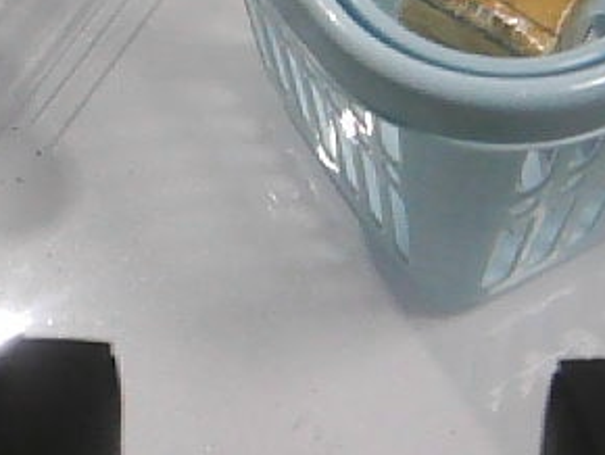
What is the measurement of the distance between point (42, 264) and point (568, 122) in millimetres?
260

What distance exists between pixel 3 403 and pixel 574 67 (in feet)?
0.596

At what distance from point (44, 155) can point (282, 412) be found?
16.5 centimetres

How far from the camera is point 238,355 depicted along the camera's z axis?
16.17 inches

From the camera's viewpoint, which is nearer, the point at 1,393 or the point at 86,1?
the point at 1,393

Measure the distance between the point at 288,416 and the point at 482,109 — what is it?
18.9cm

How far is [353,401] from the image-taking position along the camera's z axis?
1.306 feet

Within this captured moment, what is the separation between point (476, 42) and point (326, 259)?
114 mm

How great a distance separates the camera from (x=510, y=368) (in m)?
0.402

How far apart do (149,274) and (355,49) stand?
0.671 ft

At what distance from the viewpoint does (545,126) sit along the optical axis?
24.8cm

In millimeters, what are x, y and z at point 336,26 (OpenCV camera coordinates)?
(9, -51, 257)

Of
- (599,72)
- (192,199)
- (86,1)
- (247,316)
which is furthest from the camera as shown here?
(86,1)

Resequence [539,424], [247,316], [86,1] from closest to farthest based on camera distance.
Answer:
[539,424] → [247,316] → [86,1]

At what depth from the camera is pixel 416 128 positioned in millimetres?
256

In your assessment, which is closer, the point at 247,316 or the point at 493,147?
the point at 493,147

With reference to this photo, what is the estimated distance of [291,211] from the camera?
0.444 metres

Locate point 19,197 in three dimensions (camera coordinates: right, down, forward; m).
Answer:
(-0.124, -0.014, 0.455)

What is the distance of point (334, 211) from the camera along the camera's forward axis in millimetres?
443

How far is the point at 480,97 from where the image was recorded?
24.4 centimetres

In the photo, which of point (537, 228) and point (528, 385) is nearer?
point (537, 228)

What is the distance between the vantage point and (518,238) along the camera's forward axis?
36.4cm

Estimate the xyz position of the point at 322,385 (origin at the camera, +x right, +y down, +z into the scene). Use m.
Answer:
(0.008, 0.061, 0.402)
